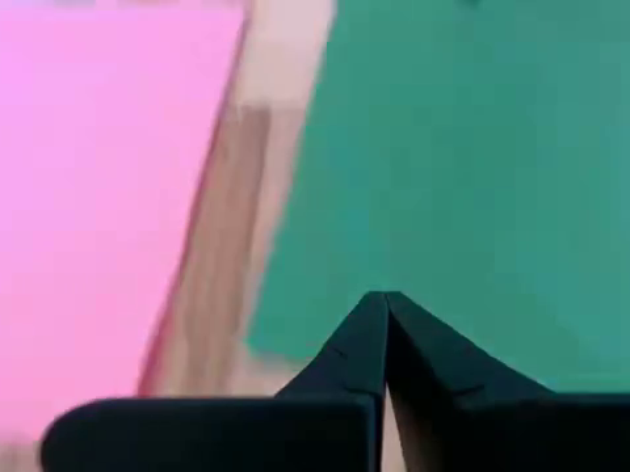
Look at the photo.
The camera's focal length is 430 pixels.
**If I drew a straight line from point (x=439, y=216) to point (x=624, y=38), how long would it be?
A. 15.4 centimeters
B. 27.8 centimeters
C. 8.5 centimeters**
A

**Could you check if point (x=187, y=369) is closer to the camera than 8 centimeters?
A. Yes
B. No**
B

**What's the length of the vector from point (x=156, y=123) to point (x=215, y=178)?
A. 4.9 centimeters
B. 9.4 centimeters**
A

